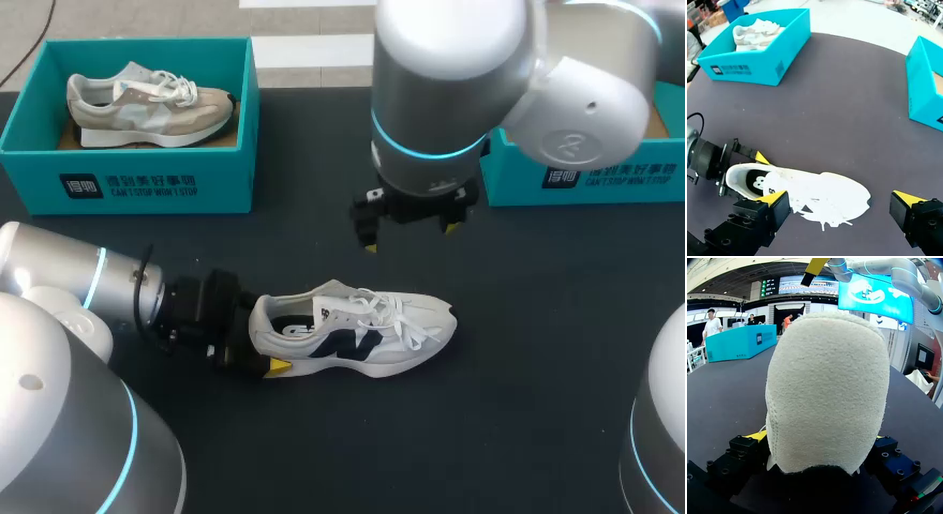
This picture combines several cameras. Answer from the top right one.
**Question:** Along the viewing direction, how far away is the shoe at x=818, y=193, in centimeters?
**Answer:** about 22.9 cm

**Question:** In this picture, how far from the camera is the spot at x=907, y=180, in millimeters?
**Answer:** about 288 mm

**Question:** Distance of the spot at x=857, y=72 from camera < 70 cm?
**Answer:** yes

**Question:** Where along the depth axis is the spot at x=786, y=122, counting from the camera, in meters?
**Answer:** about 0.371 m

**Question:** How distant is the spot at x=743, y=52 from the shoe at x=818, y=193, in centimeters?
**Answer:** about 37.8 cm

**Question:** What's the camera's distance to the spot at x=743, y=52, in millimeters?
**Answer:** about 303 mm

